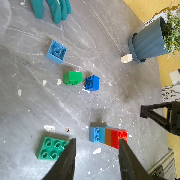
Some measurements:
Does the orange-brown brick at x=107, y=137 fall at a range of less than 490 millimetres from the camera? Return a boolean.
true
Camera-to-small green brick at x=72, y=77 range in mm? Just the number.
210
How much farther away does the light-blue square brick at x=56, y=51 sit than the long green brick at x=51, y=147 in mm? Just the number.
32
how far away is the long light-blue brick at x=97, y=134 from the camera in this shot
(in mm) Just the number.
243
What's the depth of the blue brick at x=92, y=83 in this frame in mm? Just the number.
243
